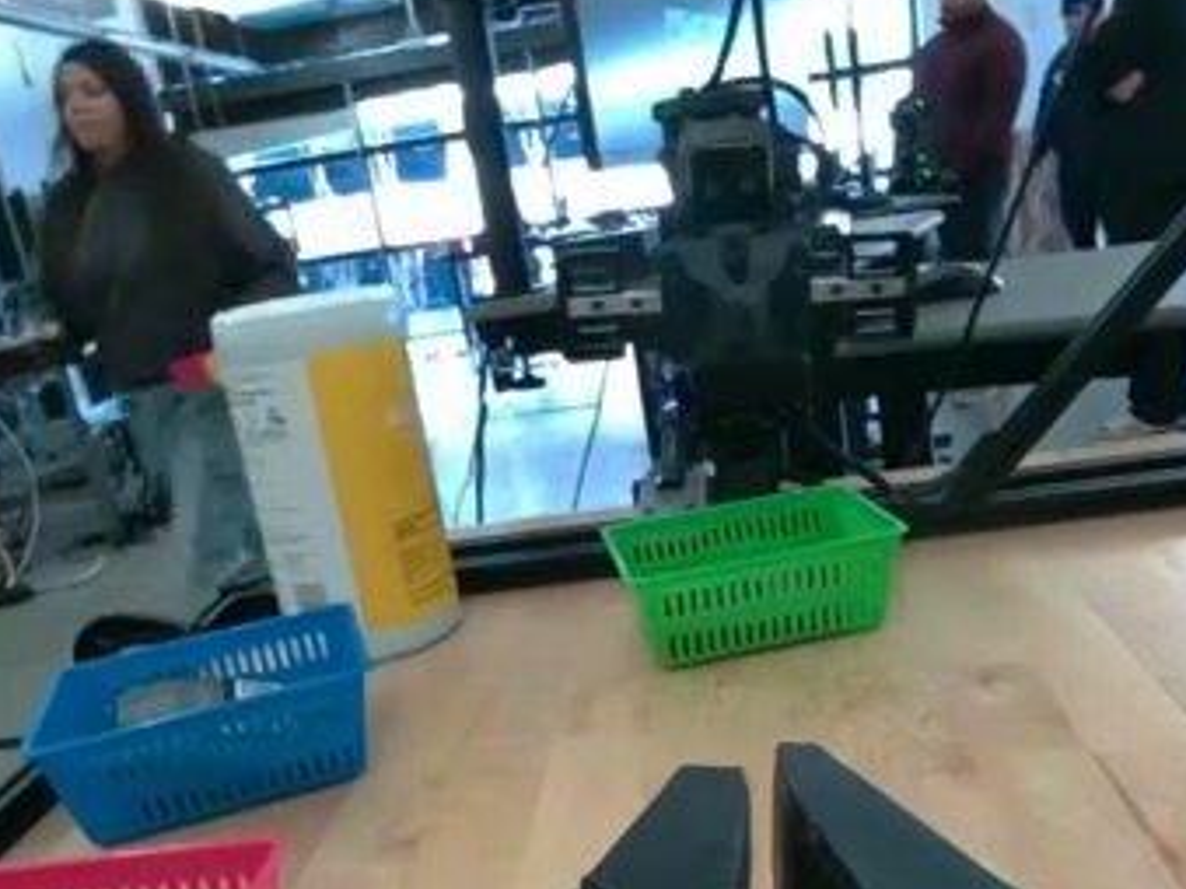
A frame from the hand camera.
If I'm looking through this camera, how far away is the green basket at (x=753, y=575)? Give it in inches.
It's 23.4 inches away.
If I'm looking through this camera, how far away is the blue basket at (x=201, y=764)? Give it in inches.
It's 20.1 inches away.
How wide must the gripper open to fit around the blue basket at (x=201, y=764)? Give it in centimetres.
I'd say 13.9 centimetres.
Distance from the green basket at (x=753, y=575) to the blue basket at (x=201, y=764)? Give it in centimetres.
Roughly 28.4 centimetres.
